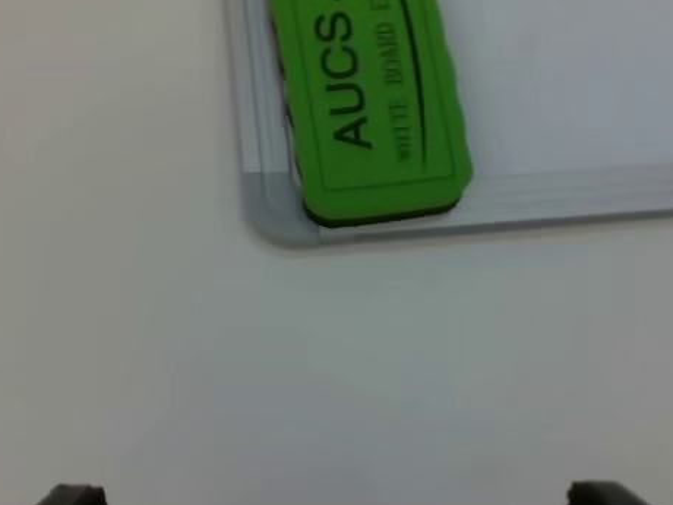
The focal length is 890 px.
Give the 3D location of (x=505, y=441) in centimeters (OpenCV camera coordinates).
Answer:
(5.8, 6.5, 30.9)

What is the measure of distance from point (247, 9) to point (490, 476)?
0.189 metres

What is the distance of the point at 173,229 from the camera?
31.7 cm

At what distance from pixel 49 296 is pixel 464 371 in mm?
148

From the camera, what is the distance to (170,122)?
12.80 inches

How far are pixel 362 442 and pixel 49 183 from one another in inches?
5.68

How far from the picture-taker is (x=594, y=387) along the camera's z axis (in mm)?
314

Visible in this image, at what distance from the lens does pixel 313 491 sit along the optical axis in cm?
30.1

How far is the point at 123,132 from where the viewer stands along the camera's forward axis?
32.3 centimetres

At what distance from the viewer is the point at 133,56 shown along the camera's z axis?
329mm

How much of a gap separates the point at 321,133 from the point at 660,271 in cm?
13.1

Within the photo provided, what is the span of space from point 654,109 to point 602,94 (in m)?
0.020

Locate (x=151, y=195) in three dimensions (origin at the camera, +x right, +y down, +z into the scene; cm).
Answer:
(-6.7, -2.1, 31.9)

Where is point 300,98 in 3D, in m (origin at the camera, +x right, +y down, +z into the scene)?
(-0.012, -0.053, 0.307)

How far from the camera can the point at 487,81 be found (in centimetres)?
33.4

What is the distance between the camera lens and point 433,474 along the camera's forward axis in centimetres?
30.5

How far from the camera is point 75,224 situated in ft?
1.036

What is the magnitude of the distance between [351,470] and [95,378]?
94 mm
